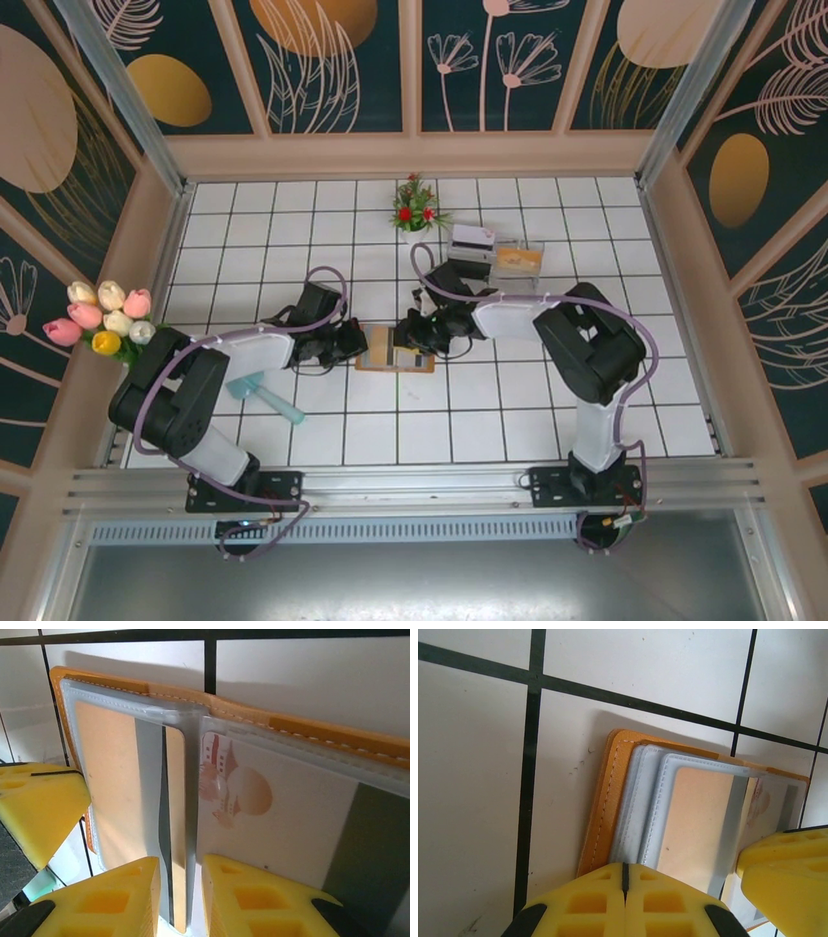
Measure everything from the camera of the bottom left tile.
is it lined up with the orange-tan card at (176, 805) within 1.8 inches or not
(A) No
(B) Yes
(B)
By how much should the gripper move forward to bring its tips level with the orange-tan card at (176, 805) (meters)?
0.006 meters
